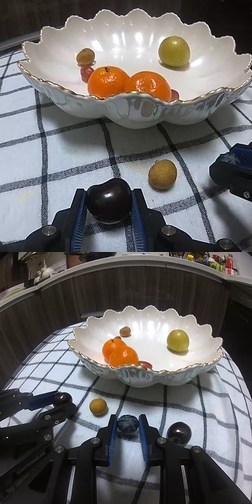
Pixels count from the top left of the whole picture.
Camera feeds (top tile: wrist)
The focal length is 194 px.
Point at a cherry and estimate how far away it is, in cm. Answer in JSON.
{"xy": [108, 205], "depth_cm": 10.7}
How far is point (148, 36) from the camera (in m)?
0.296
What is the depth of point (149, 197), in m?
0.144
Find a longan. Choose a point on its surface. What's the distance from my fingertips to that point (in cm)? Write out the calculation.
Where the fingertips would meet: at (107, 195), depth: about 13.1 cm
Longan: at (162, 174), depth: about 13.8 cm
Ahead = object depth - fingertip depth = 13.8 - 13.1 = 0.7 cm
Right of the fingertips: about 4.1 cm
Down from the fingertips: about -1.3 cm
Distance = sqrt(ahead^2 + right^2 + down^2) = sqrt(0.7^2 + 4.1^2 + (-1.3)^2) = 4.4 cm
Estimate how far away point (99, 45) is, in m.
0.293
